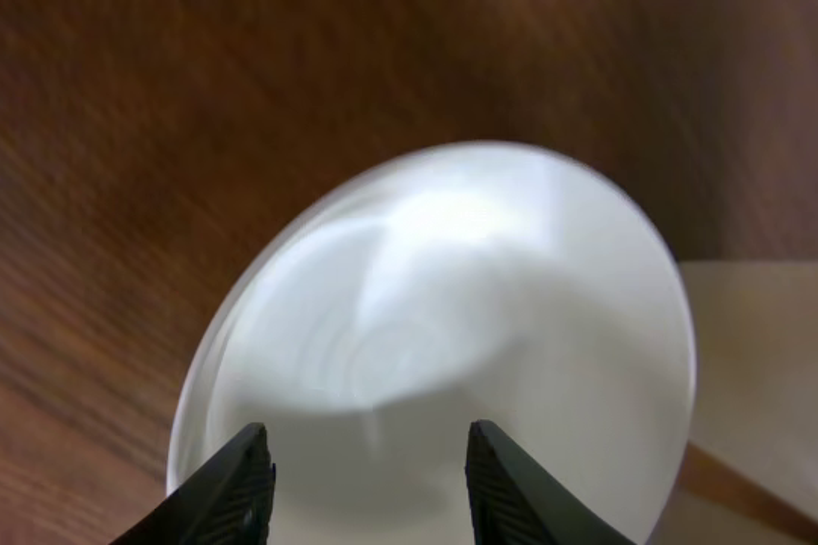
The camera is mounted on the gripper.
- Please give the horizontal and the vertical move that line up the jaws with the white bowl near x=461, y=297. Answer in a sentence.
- To center the white bowl on the tool axis, the gripper moves 0.026 m to the right and 0.002 m up.
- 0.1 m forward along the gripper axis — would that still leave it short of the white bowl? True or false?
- False.
